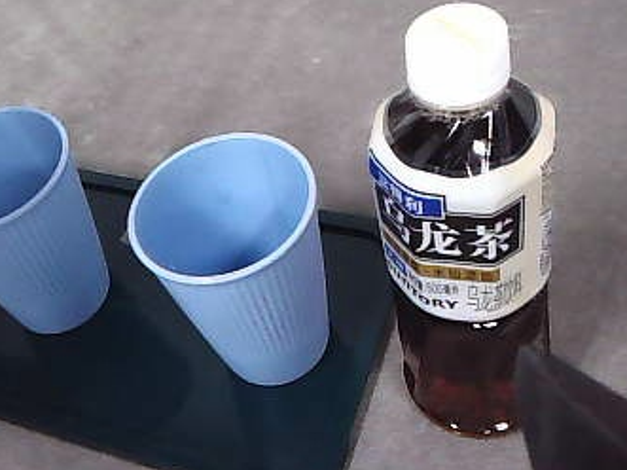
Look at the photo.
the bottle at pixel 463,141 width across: 2.2 inches
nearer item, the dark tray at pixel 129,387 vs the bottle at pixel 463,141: the bottle
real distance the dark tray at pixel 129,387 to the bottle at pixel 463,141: 9.5 inches
